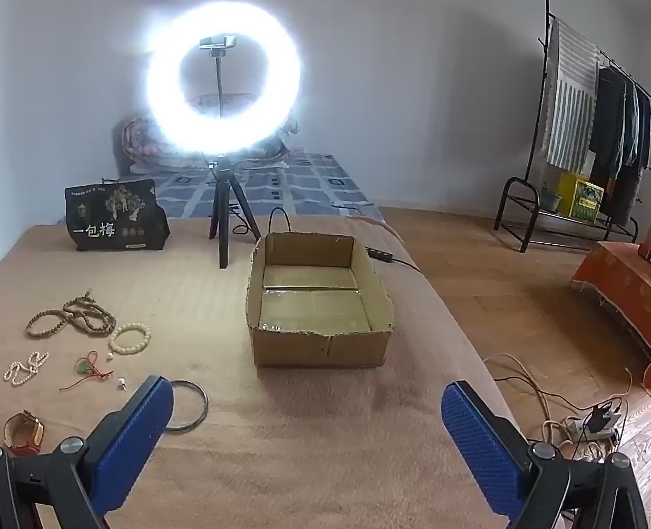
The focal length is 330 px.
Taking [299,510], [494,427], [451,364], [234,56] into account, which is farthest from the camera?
[234,56]

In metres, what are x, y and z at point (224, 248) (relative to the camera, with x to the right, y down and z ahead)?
(-0.188, -0.031, 0.581)

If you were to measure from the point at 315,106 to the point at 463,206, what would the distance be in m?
1.188

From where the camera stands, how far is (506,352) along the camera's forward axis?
2.970 feet

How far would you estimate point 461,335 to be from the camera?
18.48 inches

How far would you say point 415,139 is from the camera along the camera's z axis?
1823mm

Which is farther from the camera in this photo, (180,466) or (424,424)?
(424,424)

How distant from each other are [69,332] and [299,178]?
1.015 m

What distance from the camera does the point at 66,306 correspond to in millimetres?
407

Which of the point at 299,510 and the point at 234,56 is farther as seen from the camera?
the point at 234,56

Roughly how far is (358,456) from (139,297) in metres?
0.406

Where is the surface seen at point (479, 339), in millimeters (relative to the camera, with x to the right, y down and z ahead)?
(508, 238, 957)

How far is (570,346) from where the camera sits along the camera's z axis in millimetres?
938

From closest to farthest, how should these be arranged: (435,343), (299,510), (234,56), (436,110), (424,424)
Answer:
(299,510) < (424,424) < (435,343) < (234,56) < (436,110)

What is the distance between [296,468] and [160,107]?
585 mm

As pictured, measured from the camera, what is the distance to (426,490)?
0.243 meters

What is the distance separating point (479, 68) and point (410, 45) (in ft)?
1.596

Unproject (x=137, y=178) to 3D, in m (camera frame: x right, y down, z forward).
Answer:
(-0.783, -0.378, 1.169)

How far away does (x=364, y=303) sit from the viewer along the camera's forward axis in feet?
1.623

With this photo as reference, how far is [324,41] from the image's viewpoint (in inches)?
57.99

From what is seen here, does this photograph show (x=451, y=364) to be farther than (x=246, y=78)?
No

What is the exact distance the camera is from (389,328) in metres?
0.357

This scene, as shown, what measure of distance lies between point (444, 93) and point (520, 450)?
2076mm
